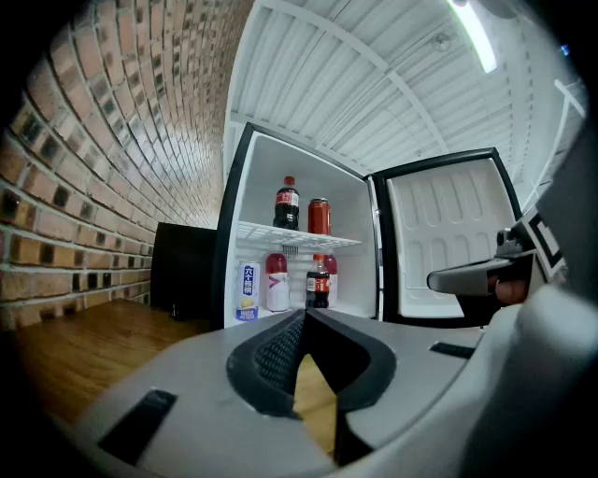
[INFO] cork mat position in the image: no cork mat in view
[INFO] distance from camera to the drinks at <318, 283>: 32.9cm
